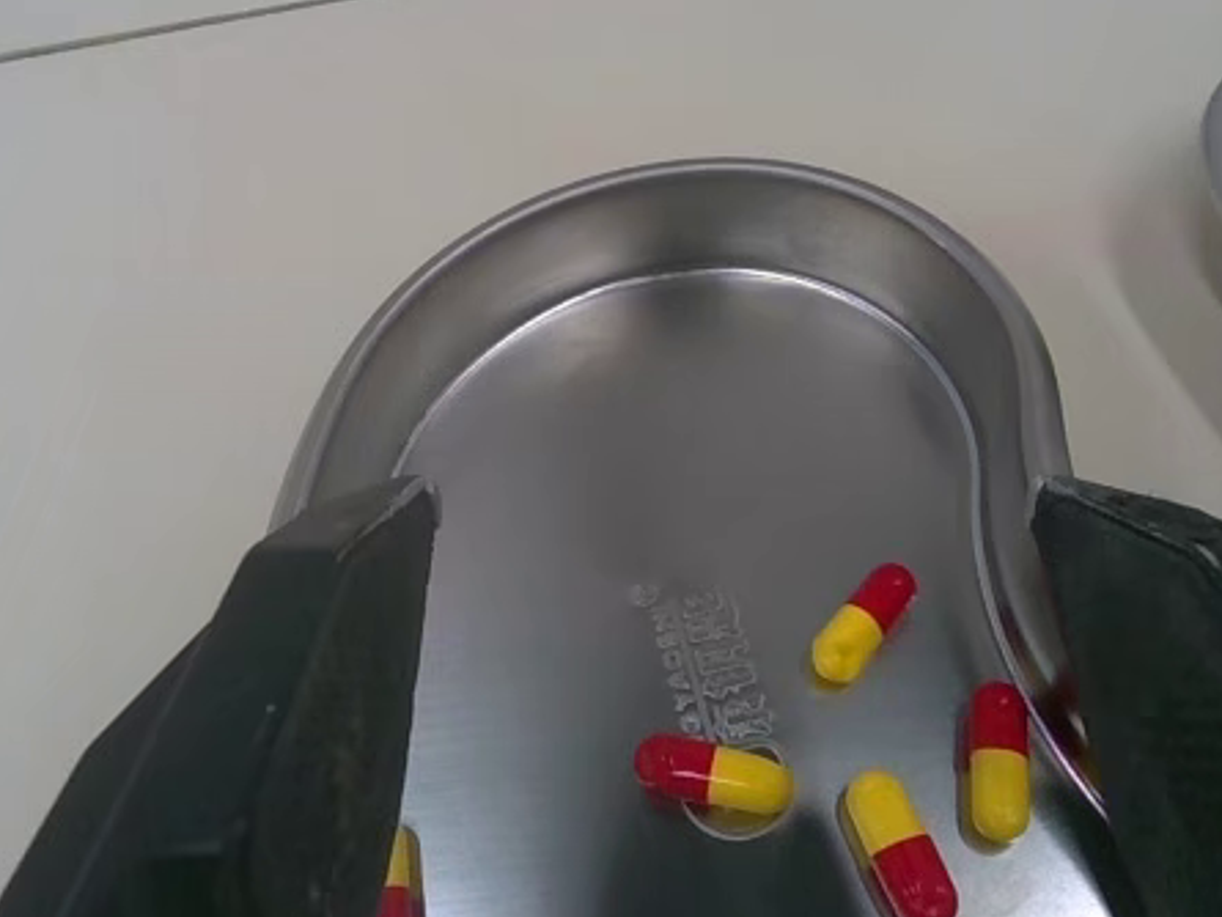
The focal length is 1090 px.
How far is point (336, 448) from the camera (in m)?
0.155
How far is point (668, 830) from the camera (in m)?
0.131
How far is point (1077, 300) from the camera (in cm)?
18.3
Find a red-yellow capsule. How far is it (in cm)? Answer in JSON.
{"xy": [899, 849], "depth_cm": 12.2}
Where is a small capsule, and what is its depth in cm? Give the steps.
Location: (844, 649)
Edges: (820, 677), (906, 570)
Apparent size = √((906 − 820)² + (677 − 570)²) = 137 px
Real size ≈ 2.0 cm
Depth = focal length × real size ÷ apparent size = 1090 × 2.0 ÷ 137 = 15.9 cm
